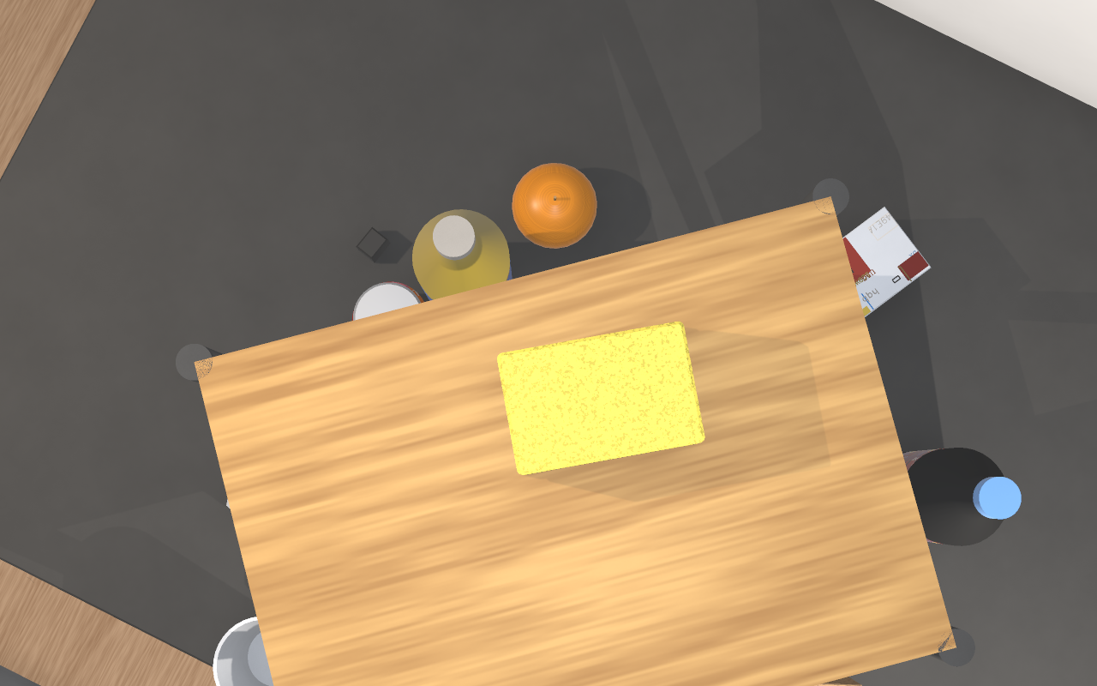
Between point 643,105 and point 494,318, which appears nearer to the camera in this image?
point 494,318

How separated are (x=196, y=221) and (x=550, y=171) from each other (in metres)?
0.323

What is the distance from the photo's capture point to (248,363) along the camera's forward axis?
3.249 feet

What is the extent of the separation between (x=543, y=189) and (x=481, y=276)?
0.182 metres

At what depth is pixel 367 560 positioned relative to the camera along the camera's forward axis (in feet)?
3.220

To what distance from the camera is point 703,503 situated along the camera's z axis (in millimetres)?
985

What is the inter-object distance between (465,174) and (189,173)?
0.809 feet

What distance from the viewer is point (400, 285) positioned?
1418 millimetres

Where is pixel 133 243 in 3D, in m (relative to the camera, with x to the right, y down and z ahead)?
(-0.370, -0.088, 1.520)

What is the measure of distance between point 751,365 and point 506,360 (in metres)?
0.145

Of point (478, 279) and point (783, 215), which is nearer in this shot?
point (783, 215)

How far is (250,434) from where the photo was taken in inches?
38.85

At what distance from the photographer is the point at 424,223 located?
1.523m

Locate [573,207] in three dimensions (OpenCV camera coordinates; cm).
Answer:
(2.2, -11.6, 145.9)

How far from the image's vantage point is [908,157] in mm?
1531

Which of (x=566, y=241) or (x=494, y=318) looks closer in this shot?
(x=494, y=318)

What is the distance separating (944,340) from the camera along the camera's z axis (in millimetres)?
1518

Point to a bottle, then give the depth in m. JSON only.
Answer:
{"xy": [459, 254], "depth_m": 1.218}
